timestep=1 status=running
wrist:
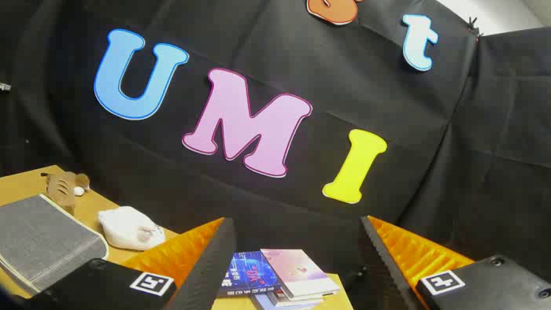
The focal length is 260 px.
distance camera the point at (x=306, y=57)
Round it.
Roughly 77 cm.
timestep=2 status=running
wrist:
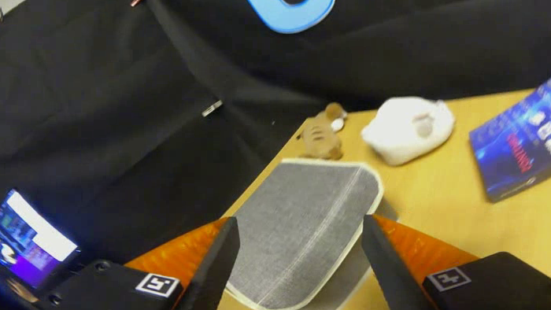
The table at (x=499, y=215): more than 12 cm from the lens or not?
yes
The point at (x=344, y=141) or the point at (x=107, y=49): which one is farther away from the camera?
The point at (x=107, y=49), I'd say.
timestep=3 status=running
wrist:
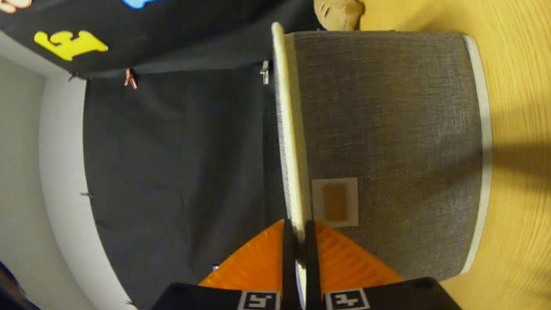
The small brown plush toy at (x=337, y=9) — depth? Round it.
Roughly 43 cm from the viewpoint.
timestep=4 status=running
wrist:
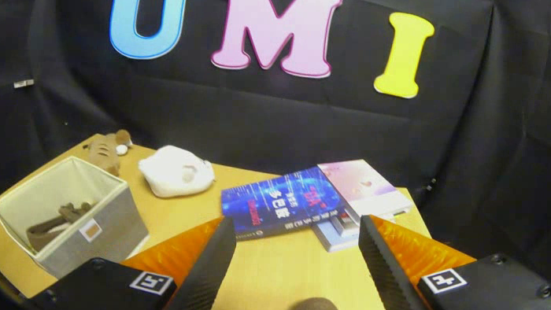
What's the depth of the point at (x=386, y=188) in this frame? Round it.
Approximately 60 cm.
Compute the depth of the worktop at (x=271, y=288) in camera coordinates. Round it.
43 cm from the camera.
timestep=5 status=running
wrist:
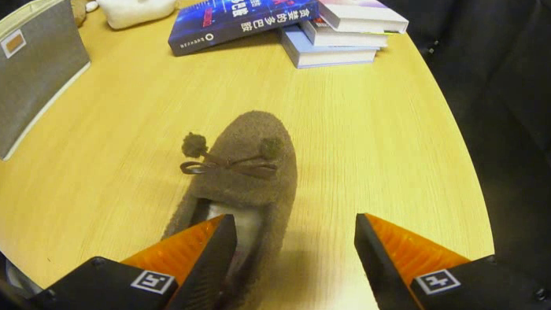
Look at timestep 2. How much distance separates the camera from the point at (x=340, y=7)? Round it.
About 56 cm from the camera.
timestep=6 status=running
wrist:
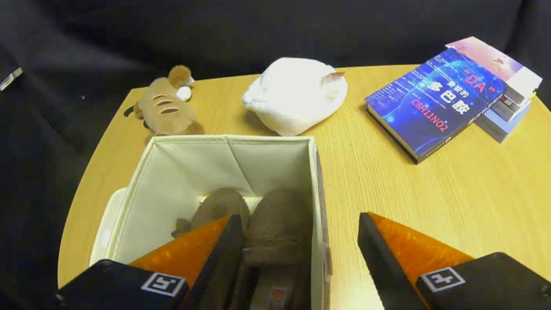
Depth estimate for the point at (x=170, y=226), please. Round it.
Somewhere near 30 cm.
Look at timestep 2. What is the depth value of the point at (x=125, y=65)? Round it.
That's 91 cm.
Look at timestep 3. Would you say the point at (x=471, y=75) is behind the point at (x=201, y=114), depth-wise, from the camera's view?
no
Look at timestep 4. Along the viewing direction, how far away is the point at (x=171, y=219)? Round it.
56 cm.
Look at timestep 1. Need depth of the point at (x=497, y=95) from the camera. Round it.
The camera is 70 cm from the point at (x=497, y=95).
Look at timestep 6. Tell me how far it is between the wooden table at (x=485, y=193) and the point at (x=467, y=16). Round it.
approx 64 cm
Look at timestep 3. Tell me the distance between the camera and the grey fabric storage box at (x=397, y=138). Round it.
Around 16 cm.
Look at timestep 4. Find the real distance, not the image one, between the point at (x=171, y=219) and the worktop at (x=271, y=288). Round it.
The distance is about 29 cm.
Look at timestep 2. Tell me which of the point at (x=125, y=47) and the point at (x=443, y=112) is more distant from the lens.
Looks like the point at (x=125, y=47).
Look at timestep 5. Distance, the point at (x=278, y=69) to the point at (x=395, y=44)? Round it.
That's roughly 32 cm.
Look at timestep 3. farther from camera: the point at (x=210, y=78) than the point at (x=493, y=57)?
yes
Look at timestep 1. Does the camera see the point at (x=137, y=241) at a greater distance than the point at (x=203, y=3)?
no
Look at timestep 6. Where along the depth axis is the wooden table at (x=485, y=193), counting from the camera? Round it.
About 33 cm.
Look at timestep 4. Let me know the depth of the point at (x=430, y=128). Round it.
I'd say 81 cm.
